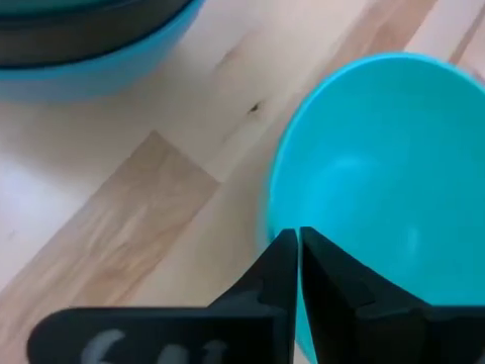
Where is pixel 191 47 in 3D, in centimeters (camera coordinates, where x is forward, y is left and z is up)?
(19.1, 2.9, 7.8)

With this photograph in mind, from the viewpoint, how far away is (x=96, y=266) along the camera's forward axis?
0.522 ft

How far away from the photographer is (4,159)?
0.157 m

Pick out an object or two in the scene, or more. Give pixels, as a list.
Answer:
- cyan-blue bowl (72, 70)

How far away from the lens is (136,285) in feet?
0.532

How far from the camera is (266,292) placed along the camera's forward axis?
0.063 metres

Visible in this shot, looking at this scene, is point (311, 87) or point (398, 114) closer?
point (398, 114)

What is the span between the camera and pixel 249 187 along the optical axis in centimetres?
18.6

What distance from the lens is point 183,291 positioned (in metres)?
0.168

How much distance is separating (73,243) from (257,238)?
91 millimetres

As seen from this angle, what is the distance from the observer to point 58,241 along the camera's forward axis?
15.7 centimetres

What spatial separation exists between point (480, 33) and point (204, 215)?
0.282 m

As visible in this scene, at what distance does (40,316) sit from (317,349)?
130 mm

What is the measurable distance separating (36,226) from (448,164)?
0.212m

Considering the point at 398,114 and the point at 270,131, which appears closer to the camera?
the point at 398,114

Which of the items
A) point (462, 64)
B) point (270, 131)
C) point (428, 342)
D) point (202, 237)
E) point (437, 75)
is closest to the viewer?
point (428, 342)

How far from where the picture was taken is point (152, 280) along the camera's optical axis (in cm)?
16.5

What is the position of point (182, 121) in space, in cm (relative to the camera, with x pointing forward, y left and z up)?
(18.2, 3.2, 3.3)
